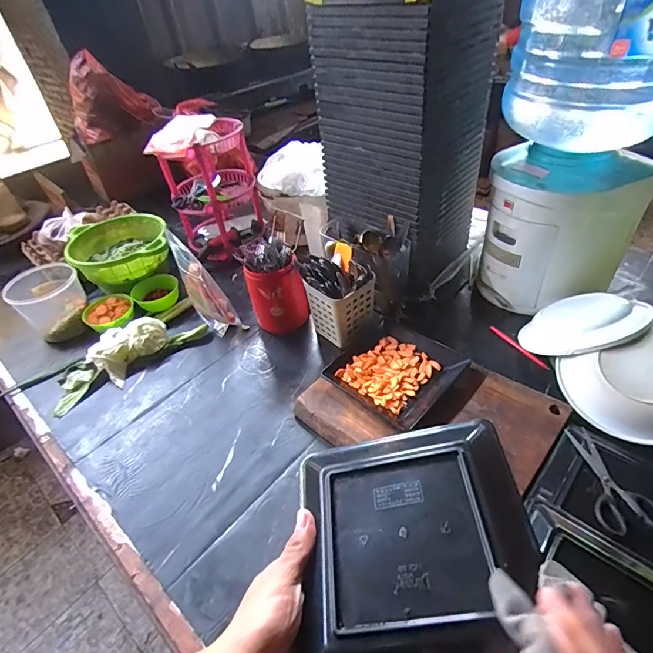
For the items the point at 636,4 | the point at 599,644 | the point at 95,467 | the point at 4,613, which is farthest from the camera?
the point at 4,613

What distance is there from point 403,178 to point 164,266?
0.65 meters

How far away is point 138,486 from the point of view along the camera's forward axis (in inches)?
26.44

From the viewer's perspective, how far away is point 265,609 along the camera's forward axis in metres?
0.32

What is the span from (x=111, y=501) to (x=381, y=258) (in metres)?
0.66

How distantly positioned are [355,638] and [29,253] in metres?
1.33

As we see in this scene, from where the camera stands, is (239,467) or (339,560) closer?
(339,560)

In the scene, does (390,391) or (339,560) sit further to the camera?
(390,391)

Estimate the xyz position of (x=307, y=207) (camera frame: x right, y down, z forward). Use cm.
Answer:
(-4.7, -29.5, 102.3)

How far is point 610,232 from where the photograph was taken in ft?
2.57

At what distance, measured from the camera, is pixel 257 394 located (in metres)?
0.79

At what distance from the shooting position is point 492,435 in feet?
1.27

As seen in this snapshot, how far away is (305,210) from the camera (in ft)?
3.38

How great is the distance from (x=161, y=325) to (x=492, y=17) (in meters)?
0.88

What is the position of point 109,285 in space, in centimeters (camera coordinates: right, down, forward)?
(-53.2, -10.0, 100.9)

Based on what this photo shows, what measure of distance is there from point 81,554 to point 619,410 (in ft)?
5.43

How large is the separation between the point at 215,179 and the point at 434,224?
0.64m

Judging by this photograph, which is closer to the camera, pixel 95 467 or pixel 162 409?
pixel 95 467

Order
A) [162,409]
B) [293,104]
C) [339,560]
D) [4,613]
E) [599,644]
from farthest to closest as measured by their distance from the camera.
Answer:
[293,104] → [4,613] → [162,409] → [339,560] → [599,644]

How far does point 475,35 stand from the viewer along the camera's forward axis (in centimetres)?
72.0

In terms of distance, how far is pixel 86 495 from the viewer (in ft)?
2.20

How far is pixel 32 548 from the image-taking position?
1.45m

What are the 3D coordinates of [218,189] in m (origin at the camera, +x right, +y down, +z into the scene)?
(-0.296, -0.373, 1.124)
